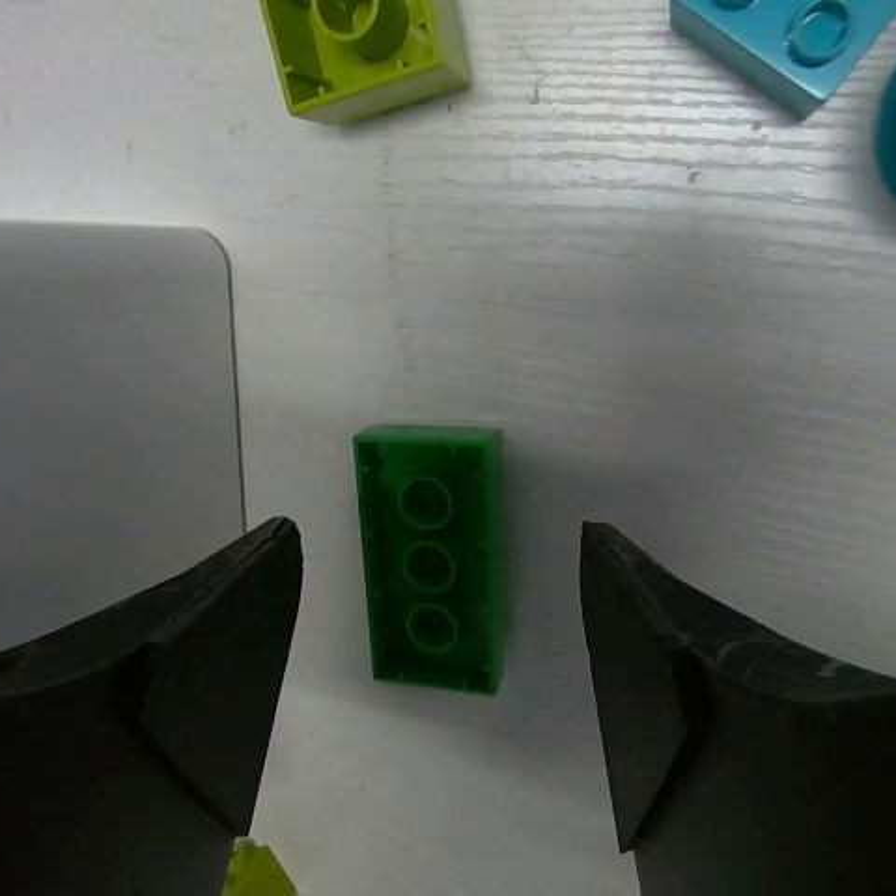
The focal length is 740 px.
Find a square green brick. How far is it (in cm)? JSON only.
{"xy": [355, 60], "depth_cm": 13.6}
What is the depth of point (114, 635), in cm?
8.6
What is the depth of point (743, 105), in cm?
13.6
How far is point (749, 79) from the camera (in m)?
0.132
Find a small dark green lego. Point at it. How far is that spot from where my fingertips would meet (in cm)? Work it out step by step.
Where the fingertips would meet: pixel (437, 537), depth ≈ 14.9 cm
Small dark green lego: pixel (430, 480), depth ≈ 16.2 cm
Ahead = object depth - fingertip depth = 16.2 - 14.9 = 1.3 cm
Right of the fingertips ≈ -0.2 cm
Down from the fingertips ≈ -1.1 cm
Straight-line distance = sqrt(ahead^2 + right^2 + down^2) = sqrt(1.3^2 + (-0.2)^2 + (-1.1)^2) = 1.7 cm
